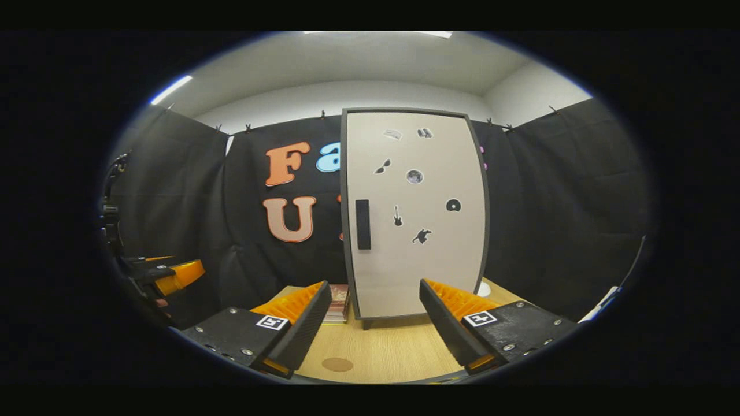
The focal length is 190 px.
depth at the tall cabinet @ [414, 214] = 46.2 centimeters
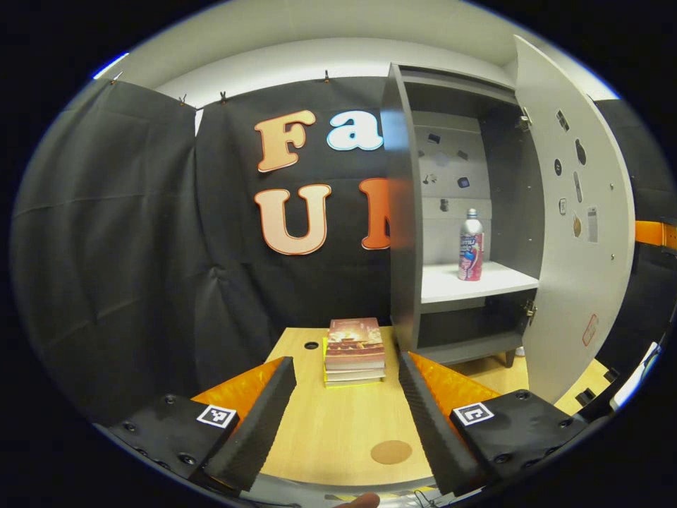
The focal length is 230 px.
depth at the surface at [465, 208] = 68.8 centimeters
